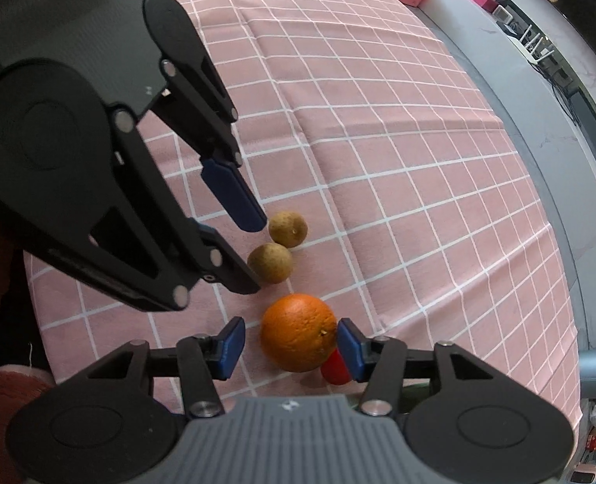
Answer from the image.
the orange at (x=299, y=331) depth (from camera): 0.144 meters.
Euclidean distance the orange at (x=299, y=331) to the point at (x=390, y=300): 0.091 meters.
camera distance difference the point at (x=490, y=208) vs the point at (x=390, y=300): 0.062 meters.
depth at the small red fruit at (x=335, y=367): 0.159 meters.
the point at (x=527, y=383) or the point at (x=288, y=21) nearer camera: The point at (x=527, y=383).
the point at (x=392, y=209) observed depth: 0.228 meters.
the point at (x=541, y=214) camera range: 0.302 meters.
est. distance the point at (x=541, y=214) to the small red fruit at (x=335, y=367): 0.371 meters.
